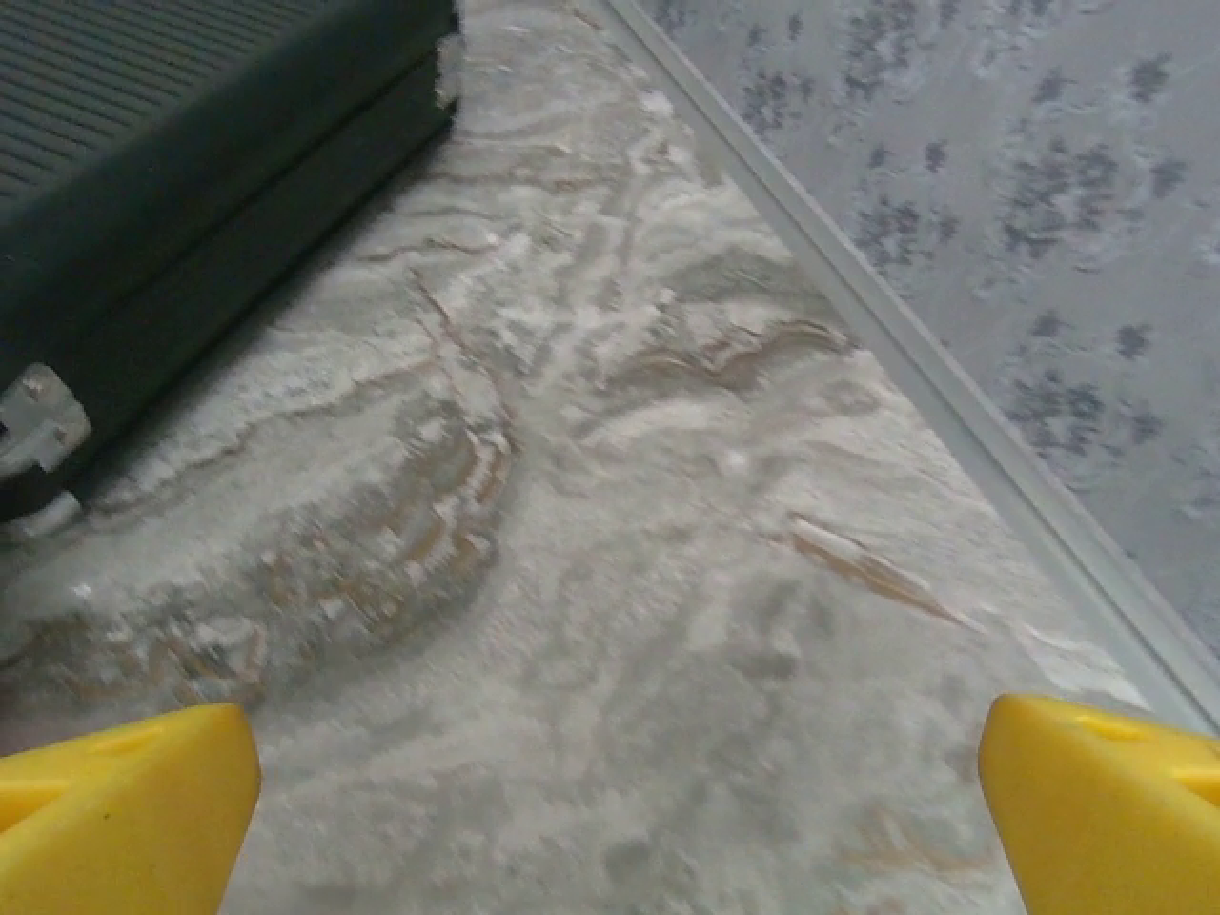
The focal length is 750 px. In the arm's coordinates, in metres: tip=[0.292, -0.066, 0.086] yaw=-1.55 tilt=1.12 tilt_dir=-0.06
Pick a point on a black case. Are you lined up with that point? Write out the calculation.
Black case: pixel (187, 142)
Going straight down, the gripper lands at: (568, 855)
Gap right in the image ≈ -0.093 m
Gap up in the image ≈ 0.127 m
Image right, in the arm's axes = (cos(yaw), sin(yaw)) = (cos(-1.55), sin(-1.55)) = (0.021, -1.000)
Image up, in the arm's axes = (-sin(yaw), cos(yaw)) = (1.000, 0.021)
Move = gap right × image right + gap up × image up = -0.093 × (0.021, -1.000) + 0.127 × (1.000, 0.021) = (0.125, 0.096) m
Target = tip + move = (0.292, -0.066) + (0.125, 0.096) = (0.417, 0.030) m
Length of the move = √(0.125² + 0.096²) = 0.158 m
Lined up (within 0.02 m)? 0.158 ≥ 0.02, so no
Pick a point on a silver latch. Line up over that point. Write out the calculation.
Silver latch: pixel (44, 424)
Going straight down, the gripper lands at: (568, 855)
Gap right in the image ≈ -0.109 m
Gap up in the image ≈ 0.067 m
Image right, in the arm's axes = (cos(yaw), sin(yaw)) = (cos(-1.55), sin(-1.55)) = (0.021, -1.000)
Image up, in the arm's axes = (-sin(yaw), cos(yaw)) = (1.000, 0.021)
Move = gap right × image right + gap up × image up = -0.109 × (0.021, -1.000) + 0.067 × (1.000, 0.021) = (0.065, 0.110) m
Target = tip + move = (0.292, -0.066) + (0.065, 0.110) = (0.357, 0.044) m
Length of the move = √(0.065² + 0.110²) = 0.128 m
Lined up to begin with (within 0.02 m)? 0.128 ≥ 0.02, so no
